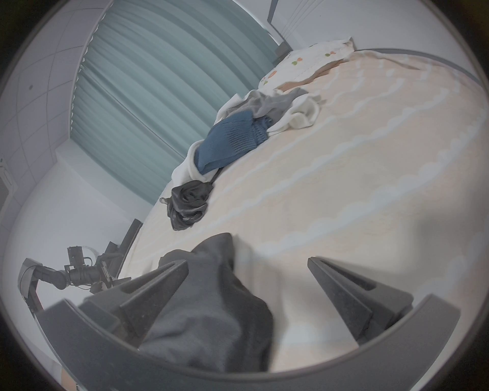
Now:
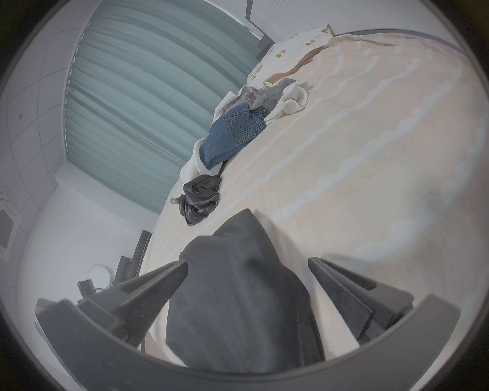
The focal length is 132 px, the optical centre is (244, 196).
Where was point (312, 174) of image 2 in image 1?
[308, 211]
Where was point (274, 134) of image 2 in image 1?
[275, 149]
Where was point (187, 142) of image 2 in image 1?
[189, 137]
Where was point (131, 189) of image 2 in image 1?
[129, 176]
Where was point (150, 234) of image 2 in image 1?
[141, 224]
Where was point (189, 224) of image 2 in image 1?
[174, 228]
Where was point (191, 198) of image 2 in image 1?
[178, 204]
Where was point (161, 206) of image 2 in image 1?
[155, 198]
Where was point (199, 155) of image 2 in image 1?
[193, 159]
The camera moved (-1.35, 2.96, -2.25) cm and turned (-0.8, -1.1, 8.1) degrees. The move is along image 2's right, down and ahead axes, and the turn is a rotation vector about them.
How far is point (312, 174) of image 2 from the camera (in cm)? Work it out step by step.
In image 1: (308, 211)
Lens distortion: too large to triangulate
Estimated depth: about 14.1 cm
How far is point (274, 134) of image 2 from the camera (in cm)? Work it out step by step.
In image 1: (275, 149)
Lens distortion: small
Without the rotation = (275, 149) rotated by (0.8, 1.1, -8.1) degrees = (271, 143)
Parallax in y = 143 - 134 = 9 px, too small to triangulate
Estimated depth: about 25.4 cm
